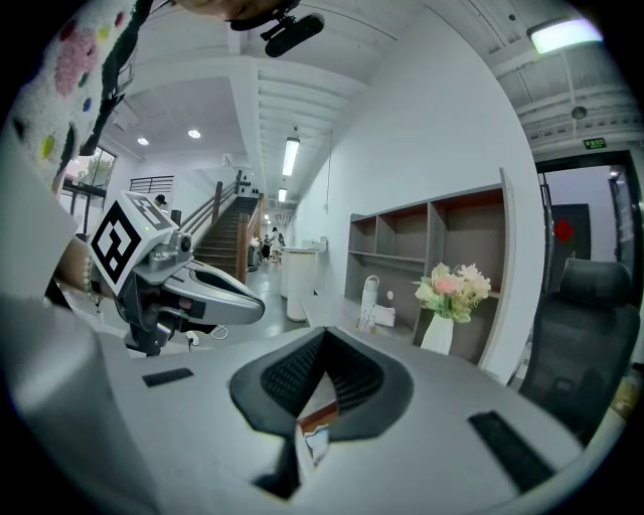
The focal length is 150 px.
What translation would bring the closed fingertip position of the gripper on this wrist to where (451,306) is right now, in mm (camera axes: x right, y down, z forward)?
(281, 62, 162)

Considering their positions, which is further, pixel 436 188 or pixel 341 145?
pixel 341 145

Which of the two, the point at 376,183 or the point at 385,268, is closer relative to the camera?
the point at 385,268

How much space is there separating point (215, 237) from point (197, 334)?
321.6cm

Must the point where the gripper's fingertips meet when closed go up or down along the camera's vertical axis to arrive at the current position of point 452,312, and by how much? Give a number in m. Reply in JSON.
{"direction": "down", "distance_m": 0.075}

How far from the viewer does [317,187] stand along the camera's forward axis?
2450 mm

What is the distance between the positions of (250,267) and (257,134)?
10.103ft

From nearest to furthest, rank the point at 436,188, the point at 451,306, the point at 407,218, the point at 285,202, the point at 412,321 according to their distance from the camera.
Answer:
the point at 451,306 → the point at 436,188 → the point at 412,321 → the point at 407,218 → the point at 285,202

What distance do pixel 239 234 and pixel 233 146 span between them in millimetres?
3235

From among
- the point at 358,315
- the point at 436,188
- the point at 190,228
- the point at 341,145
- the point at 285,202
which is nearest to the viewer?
the point at 436,188

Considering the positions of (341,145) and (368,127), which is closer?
(368,127)

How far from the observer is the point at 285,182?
3.995 metres

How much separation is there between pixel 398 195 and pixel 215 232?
437.3 cm

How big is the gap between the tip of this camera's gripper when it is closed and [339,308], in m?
0.823

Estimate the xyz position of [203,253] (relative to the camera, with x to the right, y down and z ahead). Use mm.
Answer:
(-2786, -3, 2915)

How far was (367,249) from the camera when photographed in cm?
102.5

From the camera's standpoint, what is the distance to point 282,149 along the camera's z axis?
253.7 cm

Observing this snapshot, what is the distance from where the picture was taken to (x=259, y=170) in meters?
3.050

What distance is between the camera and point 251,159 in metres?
2.542

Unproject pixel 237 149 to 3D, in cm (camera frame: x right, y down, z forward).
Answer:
(-268.1, -318.6, 369.8)

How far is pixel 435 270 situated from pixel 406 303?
483mm

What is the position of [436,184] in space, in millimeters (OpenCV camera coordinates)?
(475, -301, 540)

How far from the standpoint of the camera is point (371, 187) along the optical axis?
1.021 m

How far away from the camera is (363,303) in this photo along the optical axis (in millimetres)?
822

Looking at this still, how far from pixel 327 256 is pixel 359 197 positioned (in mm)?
863

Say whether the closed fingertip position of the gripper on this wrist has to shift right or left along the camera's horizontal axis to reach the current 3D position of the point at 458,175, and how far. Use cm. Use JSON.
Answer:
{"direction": "right", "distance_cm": 51.5}

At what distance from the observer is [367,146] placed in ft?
3.488
